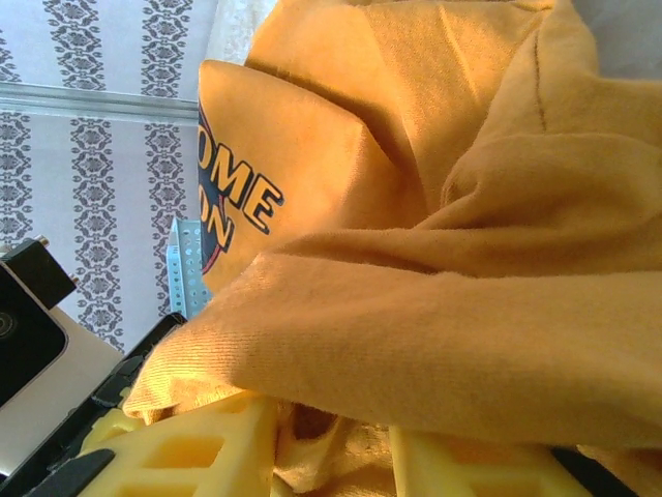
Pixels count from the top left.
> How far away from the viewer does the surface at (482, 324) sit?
6.5 cm.
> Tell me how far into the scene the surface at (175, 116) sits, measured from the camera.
87.0 cm.
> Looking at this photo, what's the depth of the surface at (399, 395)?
6.4 cm or so.
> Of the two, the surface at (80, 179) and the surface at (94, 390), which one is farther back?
the surface at (80, 179)
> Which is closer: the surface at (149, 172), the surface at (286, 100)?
The surface at (286, 100) is nearer the lens.
